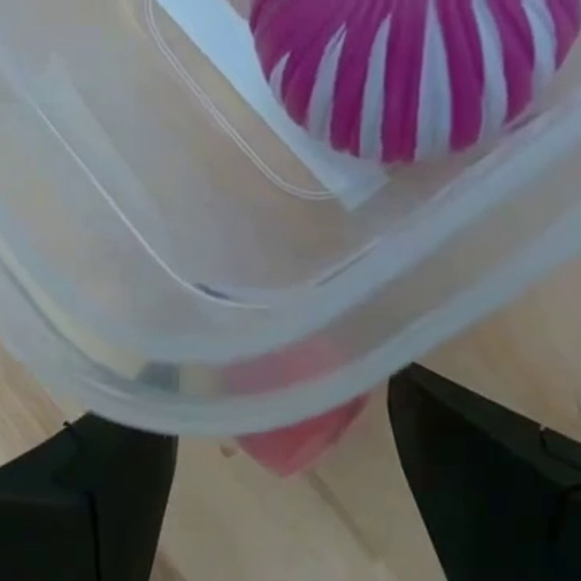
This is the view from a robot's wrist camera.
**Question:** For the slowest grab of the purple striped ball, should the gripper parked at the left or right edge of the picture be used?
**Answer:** left

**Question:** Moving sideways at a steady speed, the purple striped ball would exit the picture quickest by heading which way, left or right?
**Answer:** right

